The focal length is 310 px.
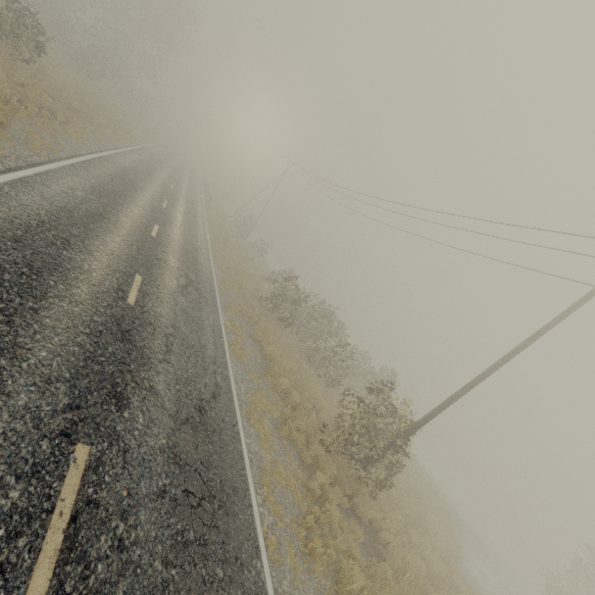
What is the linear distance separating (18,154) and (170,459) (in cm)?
994

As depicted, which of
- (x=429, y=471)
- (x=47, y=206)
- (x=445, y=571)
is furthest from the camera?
(x=429, y=471)

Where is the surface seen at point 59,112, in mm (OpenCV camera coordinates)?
(-10703, -8303, 14025)

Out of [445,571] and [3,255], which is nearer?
[3,255]

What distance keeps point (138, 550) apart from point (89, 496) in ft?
2.95

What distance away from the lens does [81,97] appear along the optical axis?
1978 cm

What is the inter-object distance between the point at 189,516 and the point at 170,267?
876 centimetres

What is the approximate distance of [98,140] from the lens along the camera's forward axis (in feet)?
57.1

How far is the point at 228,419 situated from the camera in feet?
25.2

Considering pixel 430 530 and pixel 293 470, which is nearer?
pixel 293 470

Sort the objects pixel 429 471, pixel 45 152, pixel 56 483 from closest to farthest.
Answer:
pixel 56 483 → pixel 45 152 → pixel 429 471

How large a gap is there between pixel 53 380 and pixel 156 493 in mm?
2230

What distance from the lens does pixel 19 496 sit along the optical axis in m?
3.25

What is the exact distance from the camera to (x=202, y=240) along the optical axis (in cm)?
1977

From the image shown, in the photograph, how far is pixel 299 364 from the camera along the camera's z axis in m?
16.9

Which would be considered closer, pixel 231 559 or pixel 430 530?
pixel 231 559

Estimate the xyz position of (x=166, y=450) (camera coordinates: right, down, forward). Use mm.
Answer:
(-2239, 2606, 5287)

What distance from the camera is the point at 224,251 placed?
23.8 metres

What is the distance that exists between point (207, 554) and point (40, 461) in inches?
105
